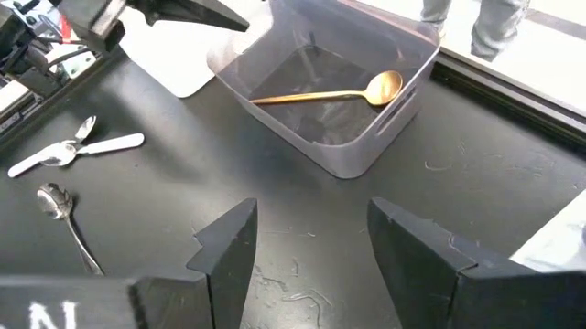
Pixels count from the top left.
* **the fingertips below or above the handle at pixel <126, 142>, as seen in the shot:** below
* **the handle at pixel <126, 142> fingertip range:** 14.6 in
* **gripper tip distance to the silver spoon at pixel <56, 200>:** 15.7 in
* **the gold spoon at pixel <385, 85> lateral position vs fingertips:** right 3.4 in
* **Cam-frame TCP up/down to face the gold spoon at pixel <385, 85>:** up
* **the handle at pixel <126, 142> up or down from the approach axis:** down
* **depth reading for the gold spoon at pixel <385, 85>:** 12.2 in
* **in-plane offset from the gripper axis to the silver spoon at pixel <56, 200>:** left 12.0 in, down 4.6 in
